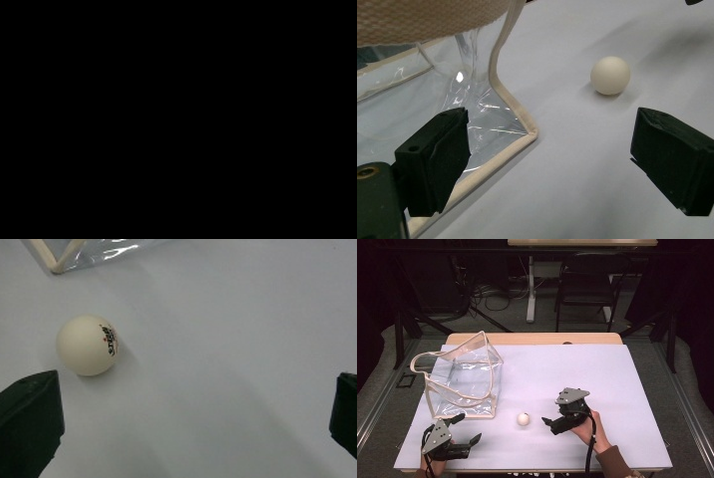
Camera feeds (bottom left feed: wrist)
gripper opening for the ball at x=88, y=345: 3.7 centimetres
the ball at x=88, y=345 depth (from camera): 16.4 centimetres
